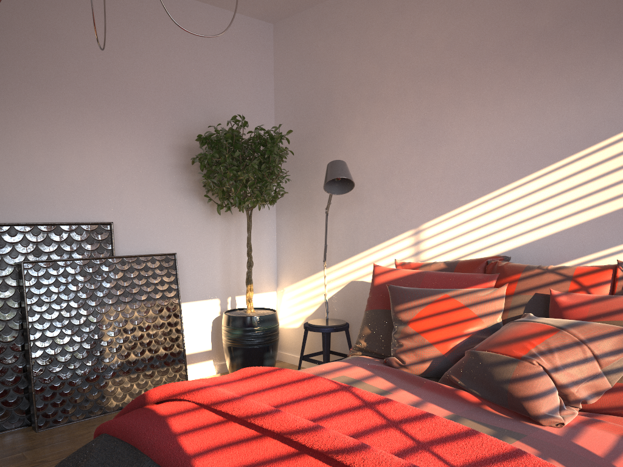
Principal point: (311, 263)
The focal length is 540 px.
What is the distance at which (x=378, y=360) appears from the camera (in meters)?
2.74

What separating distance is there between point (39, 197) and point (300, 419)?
2626 mm

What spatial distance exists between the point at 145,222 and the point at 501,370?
2.76m

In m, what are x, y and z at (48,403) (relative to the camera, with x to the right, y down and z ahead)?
(-1.59, 0.85, 3.26)

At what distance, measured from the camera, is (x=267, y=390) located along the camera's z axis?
2096mm

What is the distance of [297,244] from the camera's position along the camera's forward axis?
14.9ft

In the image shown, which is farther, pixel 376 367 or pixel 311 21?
pixel 311 21

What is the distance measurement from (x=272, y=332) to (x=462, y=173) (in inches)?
69.6

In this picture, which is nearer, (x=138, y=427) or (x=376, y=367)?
(x=138, y=427)

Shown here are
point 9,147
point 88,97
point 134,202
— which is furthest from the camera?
point 134,202

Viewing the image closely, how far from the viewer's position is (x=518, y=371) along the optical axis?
2005 millimetres

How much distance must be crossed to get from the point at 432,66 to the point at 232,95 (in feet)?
5.48

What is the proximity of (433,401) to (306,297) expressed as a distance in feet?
8.03

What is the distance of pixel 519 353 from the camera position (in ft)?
6.76

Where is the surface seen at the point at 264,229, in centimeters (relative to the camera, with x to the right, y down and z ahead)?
(-40, -29, 465)

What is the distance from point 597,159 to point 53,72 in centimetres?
326

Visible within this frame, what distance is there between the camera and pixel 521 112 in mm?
3059

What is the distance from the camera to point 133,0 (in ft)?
12.3

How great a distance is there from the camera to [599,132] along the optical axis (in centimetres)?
277

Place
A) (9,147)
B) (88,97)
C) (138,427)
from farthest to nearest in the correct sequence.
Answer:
(88,97)
(9,147)
(138,427)

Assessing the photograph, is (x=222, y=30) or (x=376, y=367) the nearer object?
(x=376, y=367)

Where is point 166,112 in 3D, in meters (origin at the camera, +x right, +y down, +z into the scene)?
(-1.07, -1.11, 3.97)

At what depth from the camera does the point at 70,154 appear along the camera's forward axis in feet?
11.6
